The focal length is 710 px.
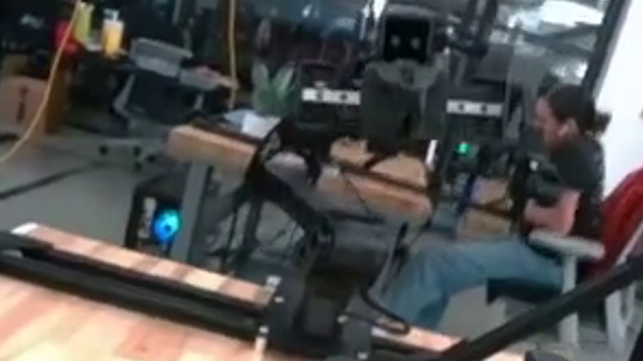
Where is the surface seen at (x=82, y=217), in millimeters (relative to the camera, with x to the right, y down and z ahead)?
(-1102, 181, 3361)

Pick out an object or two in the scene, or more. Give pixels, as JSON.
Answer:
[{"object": "desk", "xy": [399, 195]}]

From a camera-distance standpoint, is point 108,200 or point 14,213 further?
point 108,200

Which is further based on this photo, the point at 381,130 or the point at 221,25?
the point at 221,25

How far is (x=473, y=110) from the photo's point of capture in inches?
25.12

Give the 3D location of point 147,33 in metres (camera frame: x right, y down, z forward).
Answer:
(-1.009, -0.844, 4.353)

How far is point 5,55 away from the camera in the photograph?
4076 mm

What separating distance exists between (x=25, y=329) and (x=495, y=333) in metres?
0.476

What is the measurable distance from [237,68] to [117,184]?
0.986 metres

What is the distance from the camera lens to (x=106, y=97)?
170.39 inches

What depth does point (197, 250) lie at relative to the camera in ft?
7.179

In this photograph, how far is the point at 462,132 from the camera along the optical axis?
63.6cm

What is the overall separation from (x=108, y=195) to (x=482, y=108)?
3409mm

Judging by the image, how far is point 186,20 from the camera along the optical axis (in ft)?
14.456

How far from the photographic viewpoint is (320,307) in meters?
0.774

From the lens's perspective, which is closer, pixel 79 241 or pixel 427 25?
pixel 427 25

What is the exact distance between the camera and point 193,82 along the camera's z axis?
12.593 feet

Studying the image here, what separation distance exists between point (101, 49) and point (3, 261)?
3462mm
